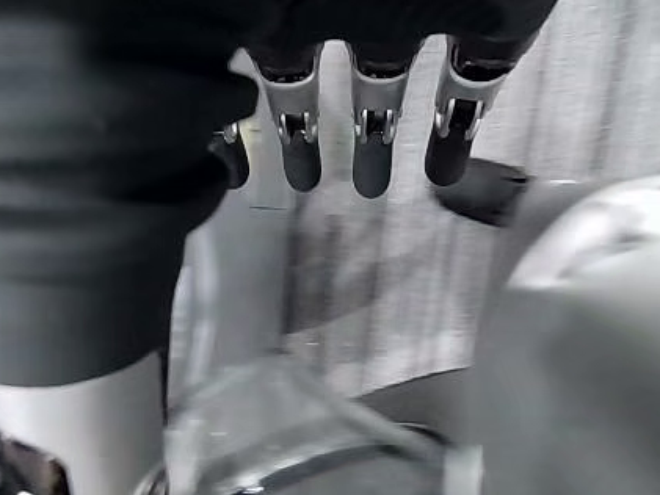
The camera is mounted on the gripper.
Question: What's the depth to point column 367, row 357?
Answer: Depth: 61.2 centimetres.

Question: Does point column 314, row 284 sit beyond the 30 centimetres mark from the camera? True or false?
Answer: True.

Question: Depth to point column 466, row 234, please.
Answer: Roughly 58.0 centimetres.

Question: What's the depth of point column 381, row 7 in this frame?
Answer: Roughly 7.6 centimetres from the viewpoint.

Question: what's the real distance point column 381, row 7 to point column 516, row 162
Answer: They're about 54.3 centimetres apart.

